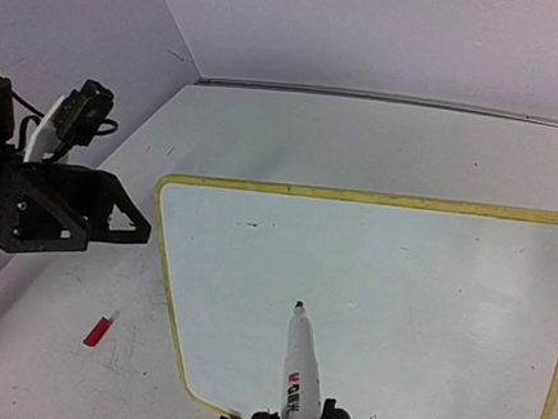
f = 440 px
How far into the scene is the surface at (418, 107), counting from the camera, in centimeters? 61.0 centimeters.
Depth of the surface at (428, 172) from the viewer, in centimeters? 51.5 centimeters.
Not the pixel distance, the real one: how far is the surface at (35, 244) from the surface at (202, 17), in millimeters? 653 millimeters.
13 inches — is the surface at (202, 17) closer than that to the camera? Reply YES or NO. NO.
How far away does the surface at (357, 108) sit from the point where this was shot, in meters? 0.653 meters.
